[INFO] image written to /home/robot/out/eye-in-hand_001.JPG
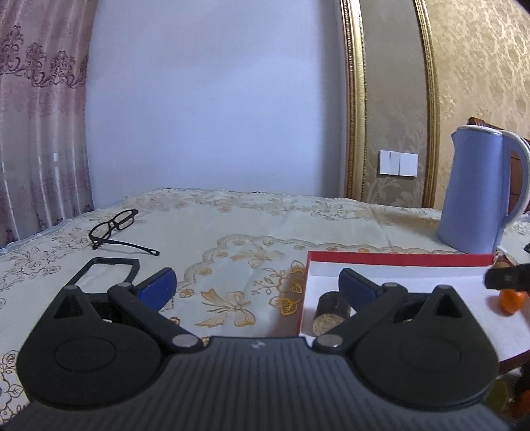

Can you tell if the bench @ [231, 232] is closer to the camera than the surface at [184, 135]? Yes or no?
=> yes
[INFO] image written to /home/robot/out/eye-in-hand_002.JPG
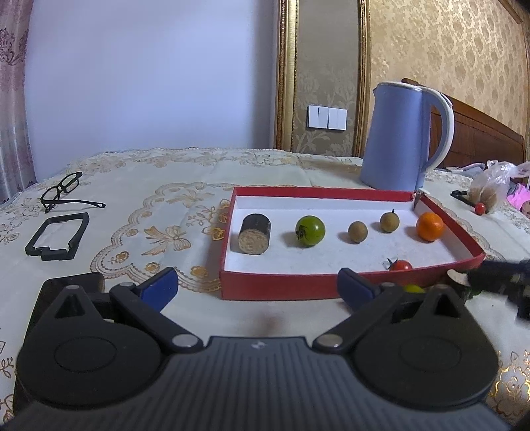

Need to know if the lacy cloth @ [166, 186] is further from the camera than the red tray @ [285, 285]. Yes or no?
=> yes
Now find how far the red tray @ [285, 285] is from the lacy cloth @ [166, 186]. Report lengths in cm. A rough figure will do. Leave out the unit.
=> 35
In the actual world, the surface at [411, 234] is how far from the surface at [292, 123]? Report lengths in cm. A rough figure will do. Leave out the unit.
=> 73
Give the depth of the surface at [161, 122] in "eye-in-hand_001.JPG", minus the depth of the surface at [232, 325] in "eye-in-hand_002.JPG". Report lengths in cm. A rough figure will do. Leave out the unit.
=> 79
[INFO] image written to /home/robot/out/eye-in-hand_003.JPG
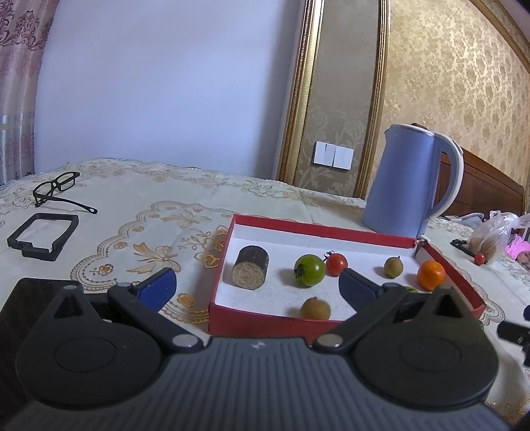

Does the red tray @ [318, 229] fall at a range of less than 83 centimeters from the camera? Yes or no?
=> yes
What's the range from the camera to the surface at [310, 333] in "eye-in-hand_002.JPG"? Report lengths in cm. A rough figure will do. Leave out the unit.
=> 18
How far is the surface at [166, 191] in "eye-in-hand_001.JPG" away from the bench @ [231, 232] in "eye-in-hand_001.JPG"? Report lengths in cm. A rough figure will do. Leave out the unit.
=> 42
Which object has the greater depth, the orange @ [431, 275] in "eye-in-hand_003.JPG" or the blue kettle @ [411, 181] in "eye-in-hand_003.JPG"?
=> blue kettle
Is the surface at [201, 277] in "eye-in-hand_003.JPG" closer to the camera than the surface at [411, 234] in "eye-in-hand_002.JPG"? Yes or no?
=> yes
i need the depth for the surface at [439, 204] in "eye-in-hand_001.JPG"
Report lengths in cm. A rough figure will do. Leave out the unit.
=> 88
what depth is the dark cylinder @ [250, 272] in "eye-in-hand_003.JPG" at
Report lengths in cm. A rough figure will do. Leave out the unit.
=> 24
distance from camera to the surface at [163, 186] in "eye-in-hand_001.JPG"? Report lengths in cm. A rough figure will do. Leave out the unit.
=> 105
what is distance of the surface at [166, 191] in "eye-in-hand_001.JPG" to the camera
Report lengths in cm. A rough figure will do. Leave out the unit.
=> 78
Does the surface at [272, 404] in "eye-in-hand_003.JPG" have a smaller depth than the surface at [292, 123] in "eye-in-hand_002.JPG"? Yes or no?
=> yes
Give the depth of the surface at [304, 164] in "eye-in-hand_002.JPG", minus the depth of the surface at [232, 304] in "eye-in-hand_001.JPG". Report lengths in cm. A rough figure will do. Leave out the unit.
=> 35
